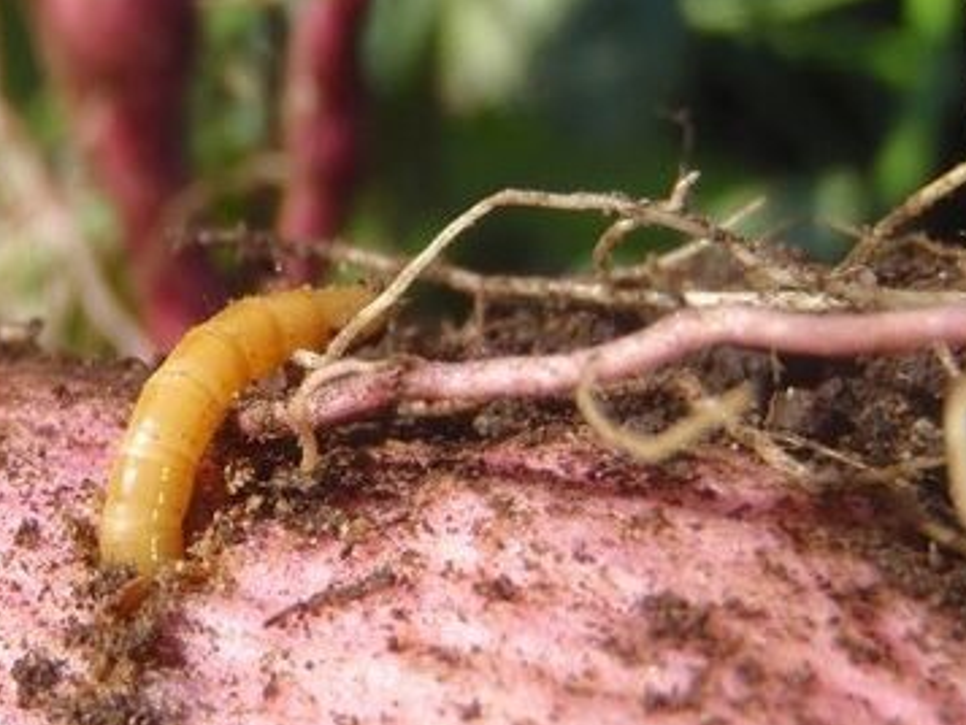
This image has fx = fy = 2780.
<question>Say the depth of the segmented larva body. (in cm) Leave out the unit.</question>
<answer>11</answer>
